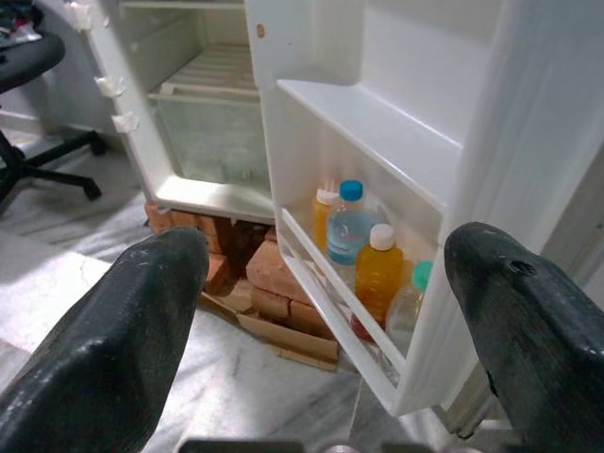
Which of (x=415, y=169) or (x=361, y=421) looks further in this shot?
(x=361, y=421)

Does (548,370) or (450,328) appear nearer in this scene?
(548,370)

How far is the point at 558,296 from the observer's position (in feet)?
0.210

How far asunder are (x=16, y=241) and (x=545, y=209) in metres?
1.382

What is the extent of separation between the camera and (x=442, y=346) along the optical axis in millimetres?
355

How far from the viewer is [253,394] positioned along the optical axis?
797mm

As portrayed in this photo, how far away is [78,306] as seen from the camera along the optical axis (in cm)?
6.4

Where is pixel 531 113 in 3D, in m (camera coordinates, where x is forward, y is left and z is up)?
(0.196, -0.118, 0.058)

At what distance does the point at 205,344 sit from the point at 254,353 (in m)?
0.118

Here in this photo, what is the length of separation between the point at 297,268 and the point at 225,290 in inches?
14.77

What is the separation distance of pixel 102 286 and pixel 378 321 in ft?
1.509

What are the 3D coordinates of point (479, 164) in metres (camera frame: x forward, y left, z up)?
(0.210, -0.097, 0.034)

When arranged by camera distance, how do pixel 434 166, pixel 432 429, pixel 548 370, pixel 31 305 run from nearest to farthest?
pixel 548 370
pixel 434 166
pixel 432 429
pixel 31 305

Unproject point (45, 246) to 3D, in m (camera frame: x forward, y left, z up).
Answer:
(1.143, 0.769, -0.059)

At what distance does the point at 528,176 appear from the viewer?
227 millimetres

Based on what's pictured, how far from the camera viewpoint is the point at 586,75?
18.9cm

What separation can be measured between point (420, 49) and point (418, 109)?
0.051 metres

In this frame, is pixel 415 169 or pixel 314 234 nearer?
pixel 415 169

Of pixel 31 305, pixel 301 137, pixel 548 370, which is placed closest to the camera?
pixel 548 370

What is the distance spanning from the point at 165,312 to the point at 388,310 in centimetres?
43.9

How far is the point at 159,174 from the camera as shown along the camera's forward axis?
0.902 meters

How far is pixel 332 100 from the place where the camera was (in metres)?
0.405

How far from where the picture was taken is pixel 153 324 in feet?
0.221
